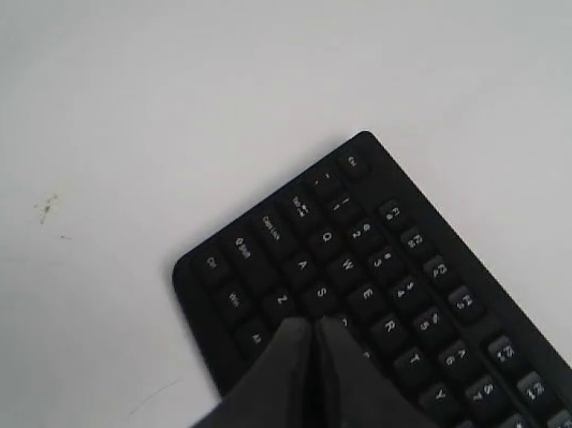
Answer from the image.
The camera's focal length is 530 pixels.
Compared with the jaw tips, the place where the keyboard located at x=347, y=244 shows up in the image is higher.
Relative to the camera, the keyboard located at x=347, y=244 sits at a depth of 28 centimeters.
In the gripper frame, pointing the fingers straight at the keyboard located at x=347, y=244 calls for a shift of 2 centimeters right and 3 centimeters down.
